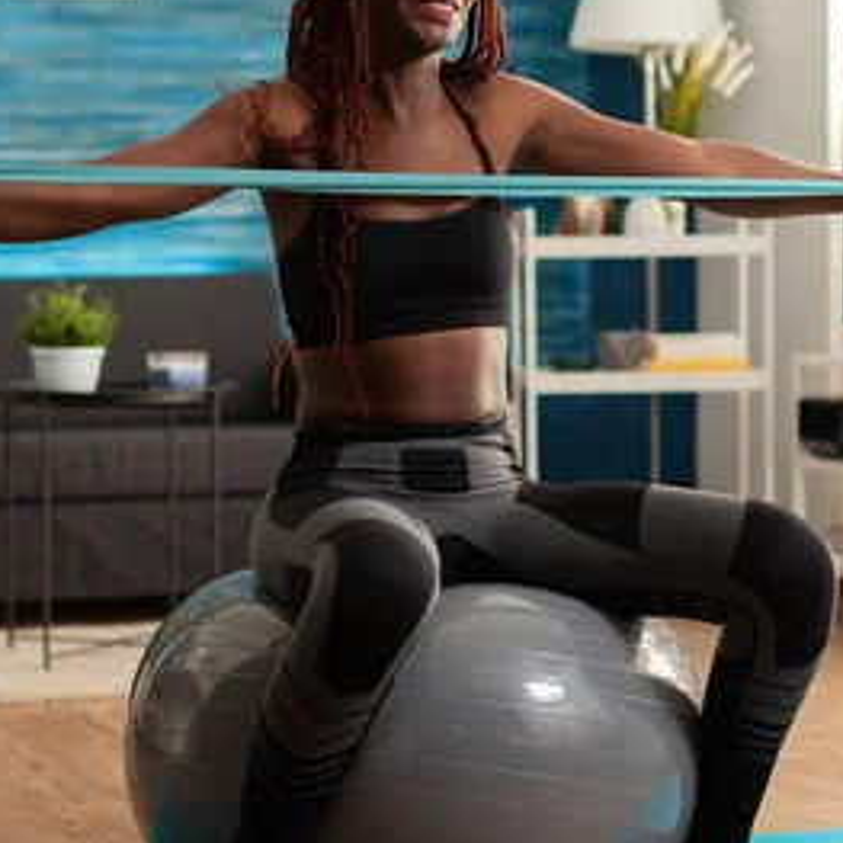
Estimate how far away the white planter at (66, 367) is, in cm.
482.0
